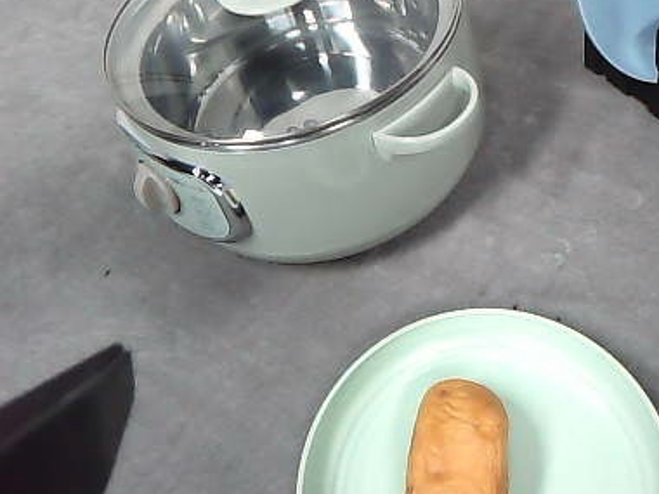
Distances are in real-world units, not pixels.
Euclidean point column 611, row 311–point column 424, row 385:
12.7 cm
point column 21, row 222 / point column 581, row 68 distance:
46.3 cm
camera-to-point column 540, row 260 distance:
51.4 cm
